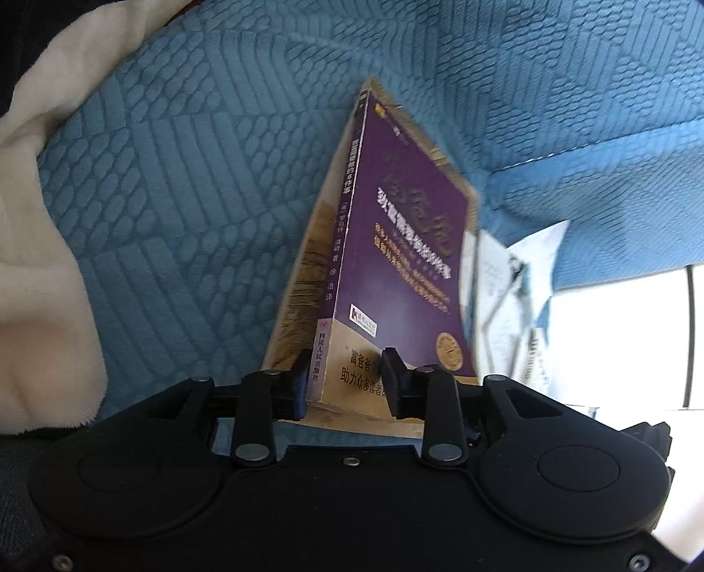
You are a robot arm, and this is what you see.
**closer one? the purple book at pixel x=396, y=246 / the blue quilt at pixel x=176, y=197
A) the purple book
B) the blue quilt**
B) the blue quilt

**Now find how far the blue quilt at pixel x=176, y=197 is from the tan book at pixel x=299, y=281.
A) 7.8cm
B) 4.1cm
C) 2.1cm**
A) 7.8cm

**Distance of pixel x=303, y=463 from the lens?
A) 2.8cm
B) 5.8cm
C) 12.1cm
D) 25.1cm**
B) 5.8cm

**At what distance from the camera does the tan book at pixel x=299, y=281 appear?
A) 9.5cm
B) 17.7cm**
B) 17.7cm

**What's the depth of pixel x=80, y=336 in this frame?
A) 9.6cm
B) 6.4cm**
A) 9.6cm

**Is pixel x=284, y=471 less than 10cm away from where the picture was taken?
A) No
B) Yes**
B) Yes

